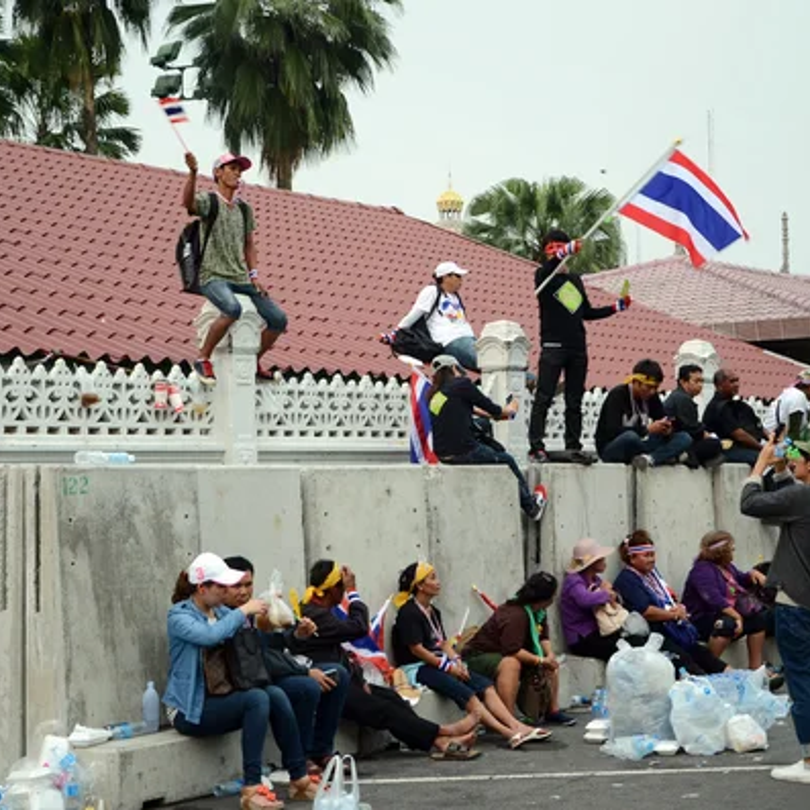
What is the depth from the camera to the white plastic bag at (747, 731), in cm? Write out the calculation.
Edges: (725, 735), (767, 735)
Real size across the view ≈ 28.4 cm
Size in pixels = 767 − 725 = 42 px
Focal length ≈ 1560 px
Distance from the camera = focal length × real size ÷ size in pixels = 1560 × 28.4 ÷ 42 = 1054.9 cm
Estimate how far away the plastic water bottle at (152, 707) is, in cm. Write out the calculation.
Edges: (151, 681), (151, 732)
Real size across the view ≈ 30.9 cm
Size in pixels = 732 − 681 = 51 px
Distance from the camera = focal length × real size ÷ size in pixels = 1560 × 30.9 ÷ 51 = 945.2 cm
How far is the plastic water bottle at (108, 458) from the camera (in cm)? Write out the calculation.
Edges: (73, 458), (135, 458)
Real size across the view ≈ 38.6 cm
Size in pixels = 135 − 73 = 62 px
Distance from the camera = focal length × real size ÷ size in pixels = 1560 × 38.6 ÷ 62 = 971.2 cm
